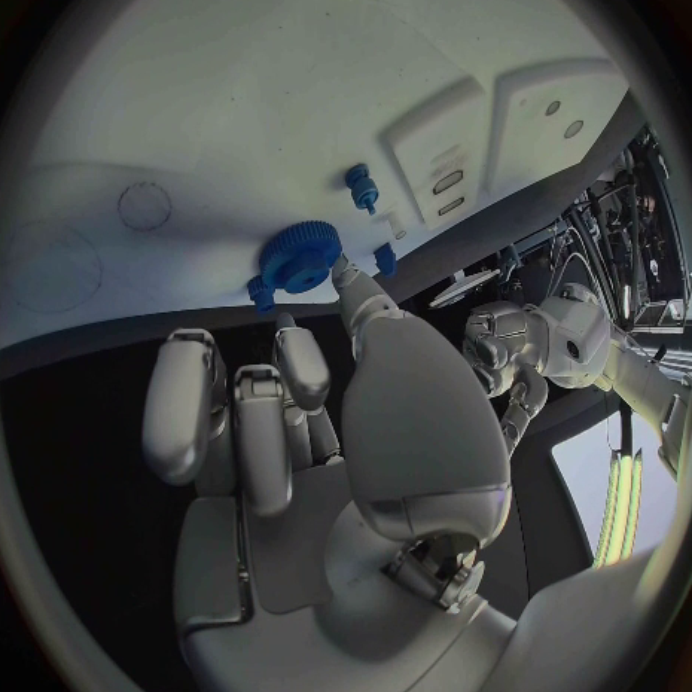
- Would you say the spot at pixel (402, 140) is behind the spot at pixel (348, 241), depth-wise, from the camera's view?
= No
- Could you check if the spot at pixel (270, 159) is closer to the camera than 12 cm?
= Yes
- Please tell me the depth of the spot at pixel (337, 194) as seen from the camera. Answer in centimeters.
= 10.2
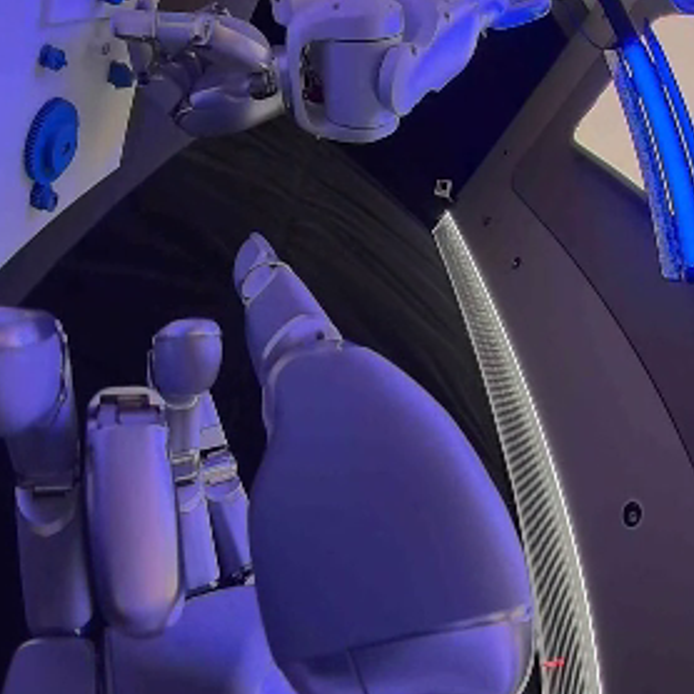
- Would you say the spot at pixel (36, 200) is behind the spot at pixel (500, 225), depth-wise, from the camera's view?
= No
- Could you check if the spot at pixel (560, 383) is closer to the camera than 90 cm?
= No
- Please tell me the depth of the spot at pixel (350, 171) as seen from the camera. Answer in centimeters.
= 236.1
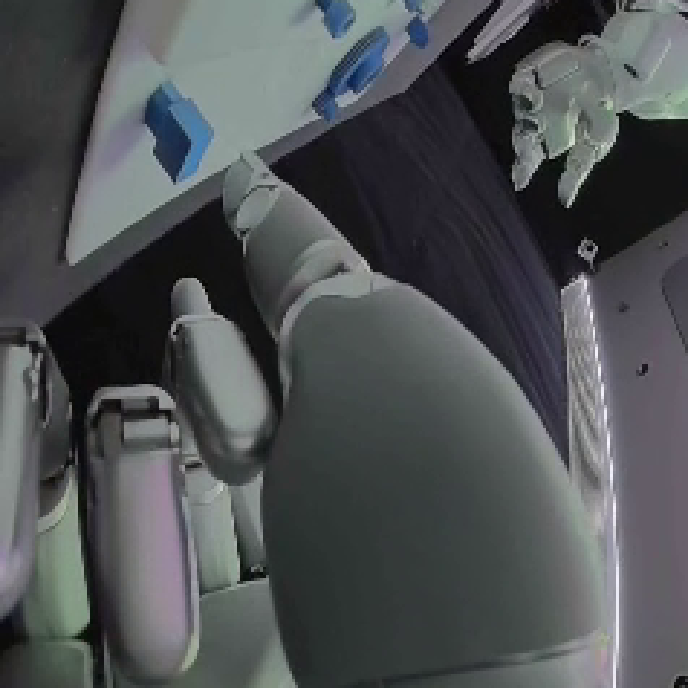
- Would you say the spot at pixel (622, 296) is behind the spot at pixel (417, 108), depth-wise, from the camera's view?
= Yes
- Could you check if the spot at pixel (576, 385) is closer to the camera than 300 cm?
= Yes
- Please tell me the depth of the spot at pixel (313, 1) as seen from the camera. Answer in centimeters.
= 13.2
